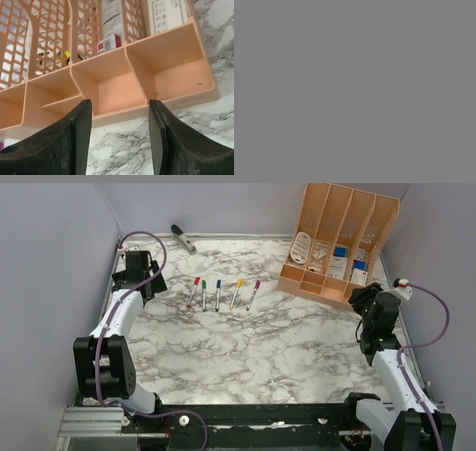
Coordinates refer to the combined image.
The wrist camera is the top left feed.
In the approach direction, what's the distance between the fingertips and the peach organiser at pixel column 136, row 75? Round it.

4 inches.

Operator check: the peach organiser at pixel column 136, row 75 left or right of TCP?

Right.

